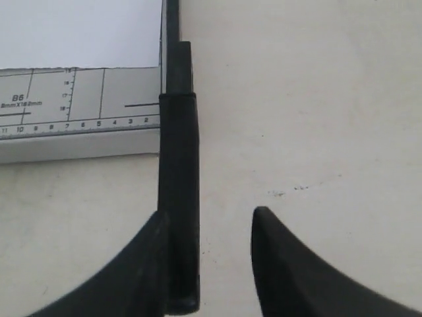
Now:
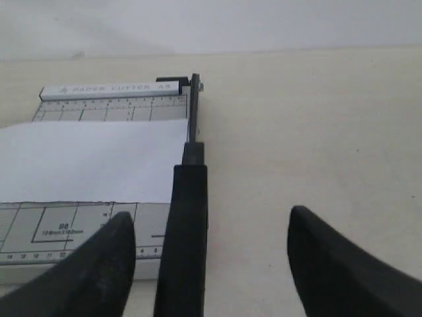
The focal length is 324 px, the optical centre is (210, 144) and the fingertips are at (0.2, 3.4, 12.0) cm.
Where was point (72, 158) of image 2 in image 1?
[19, 18]
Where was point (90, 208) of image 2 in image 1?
[47, 76]
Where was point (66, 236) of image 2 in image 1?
[22, 108]
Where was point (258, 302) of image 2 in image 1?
[249, 173]
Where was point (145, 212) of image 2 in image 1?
[116, 80]
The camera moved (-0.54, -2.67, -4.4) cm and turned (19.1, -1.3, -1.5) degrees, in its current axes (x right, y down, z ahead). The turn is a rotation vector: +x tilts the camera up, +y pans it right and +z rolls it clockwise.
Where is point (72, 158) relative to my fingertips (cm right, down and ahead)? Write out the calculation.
Same point in image 1: (19, 18)
Lens distortion: small
Without the rotation = (19, 18) rotated by (-19.1, 1.3, 1.5) degrees = (43, 128)
Parallax in y = 128 - 158 = -30 px
Pixels from centre = 128 - 144 = -16 px
Depth = (focal length * move down - pixels from centre * move ahead) / parallax = (324 * (-2.67) - (-16) * (-4.4)) / (-30) = (-865.08 - 70.4) / (-30) = -935.48 / (-30) = 31.2 cm
Right of the camera = (x - centre x) * depth / focal length = (72 - 210) * 31.2 / 324 = -13.3 cm
Down from the camera = (y - centre y) * depth / focal length = (158 - 144) * 31.2 / 324 = 1.3 cm
Offset = (right, down, depth) - fingertips = (-13.3, 1.3, 31.2) - (0.2, 3.4, 12.0) = (-13.5, -2.1, 19.2) cm
Would the fingertips close on that exact spot? no
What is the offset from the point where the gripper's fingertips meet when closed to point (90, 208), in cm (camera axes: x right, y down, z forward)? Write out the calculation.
Same point in image 1: (47, 76)
Lens distortion: small
Without the rotation = (47, 76) rotated by (-19.1, 1.3, 1.5) degrees = (59, 181)
Parallax in x = 59 - 90 = -31 px
Pixels from centre = 59 - 210 = -151 px
Depth = (focal length * move right - pixels from centre * move ahead) / parallax = (324 * (-0.54) - (-151) * (-4.4)) / (-31) = (-174.96 - 664.4) / (-31) = -839.36 / (-31) = 27.1 cm
Right of the camera = (x - centre x) * depth / focal length = (90 - 210) * 27.1 / 324 = -10.0 cm
Down from the camera = (y - centre y) * depth / focal length = (208 - 144) * 27.1 / 324 = 5.4 cm
Offset = (right, down, depth) - fingertips = (-10.0, 5.4, 27.1) - (0.2, 3.4, 12.0) = (-10.2, 2.0, 15.1) cm
Would the fingertips close on that exact spot? no
